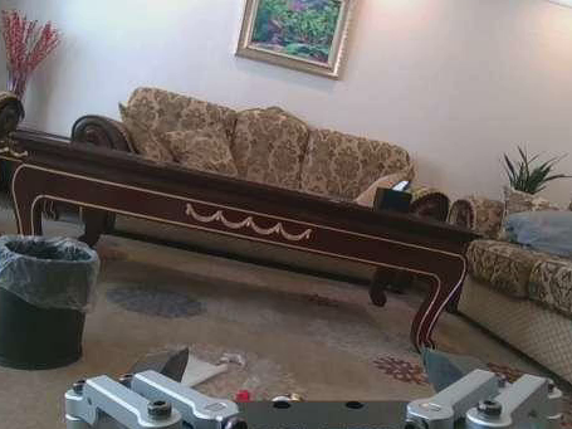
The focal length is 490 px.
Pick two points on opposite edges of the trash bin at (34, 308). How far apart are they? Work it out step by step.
Actual size ≈ 33.6 cm
Edges: (31, 369), (38, 237)
Size in pixels = √((38 - 31)² + (369 - 237)²) = 132 px
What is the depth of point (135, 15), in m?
3.56
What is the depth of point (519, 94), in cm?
382.8
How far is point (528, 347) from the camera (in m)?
2.04
